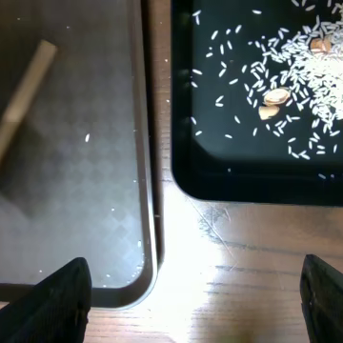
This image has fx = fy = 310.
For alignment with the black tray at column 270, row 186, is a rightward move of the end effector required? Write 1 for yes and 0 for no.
1
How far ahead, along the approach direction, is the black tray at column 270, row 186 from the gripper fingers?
6.0 inches
